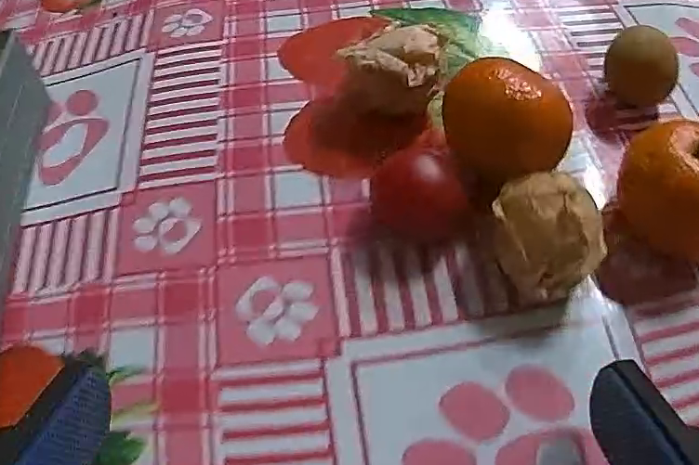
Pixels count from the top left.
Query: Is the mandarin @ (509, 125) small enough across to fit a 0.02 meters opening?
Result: No.
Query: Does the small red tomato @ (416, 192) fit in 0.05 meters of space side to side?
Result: Yes.
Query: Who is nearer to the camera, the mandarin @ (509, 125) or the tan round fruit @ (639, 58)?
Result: The mandarin.
